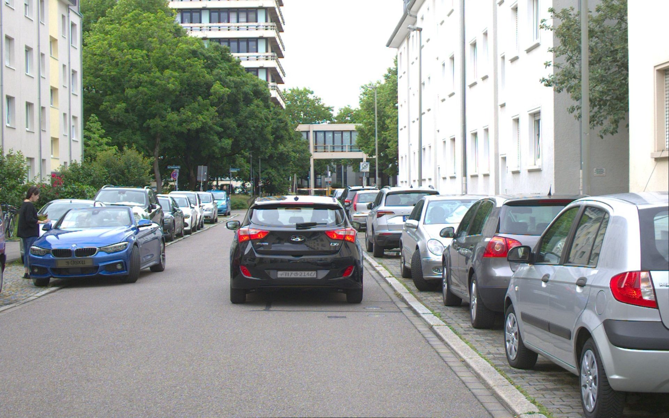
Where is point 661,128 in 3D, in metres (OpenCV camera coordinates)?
(5.57, -1.29, 20.20)

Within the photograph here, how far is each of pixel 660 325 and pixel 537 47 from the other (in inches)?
961

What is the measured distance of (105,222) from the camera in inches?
899

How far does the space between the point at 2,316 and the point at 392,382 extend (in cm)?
780

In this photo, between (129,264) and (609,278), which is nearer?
(609,278)

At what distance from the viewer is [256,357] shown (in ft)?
35.5

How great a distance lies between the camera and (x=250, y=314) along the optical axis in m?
14.6

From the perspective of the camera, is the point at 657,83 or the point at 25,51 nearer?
the point at 657,83

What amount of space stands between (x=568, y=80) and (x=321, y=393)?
17.9 meters

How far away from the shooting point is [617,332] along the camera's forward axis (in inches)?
285

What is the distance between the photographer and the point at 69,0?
66.7 metres

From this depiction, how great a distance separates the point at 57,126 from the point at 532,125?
3682cm

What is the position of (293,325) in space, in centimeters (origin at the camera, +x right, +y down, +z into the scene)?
(-44, 136, 1358)

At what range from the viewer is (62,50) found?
66025 millimetres

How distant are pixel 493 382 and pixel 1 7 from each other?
46.4m

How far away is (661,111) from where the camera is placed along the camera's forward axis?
20219mm

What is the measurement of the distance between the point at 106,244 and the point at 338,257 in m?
6.18

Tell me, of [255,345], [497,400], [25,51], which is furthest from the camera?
[25,51]

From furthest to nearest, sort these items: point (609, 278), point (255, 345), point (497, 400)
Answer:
point (255, 345) → point (497, 400) → point (609, 278)

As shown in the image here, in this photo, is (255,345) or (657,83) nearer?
(255,345)

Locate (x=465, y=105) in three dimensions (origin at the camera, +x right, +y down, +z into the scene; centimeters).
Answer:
(494, -365, 4419)

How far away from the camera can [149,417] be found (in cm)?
804

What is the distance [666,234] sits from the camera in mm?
7194
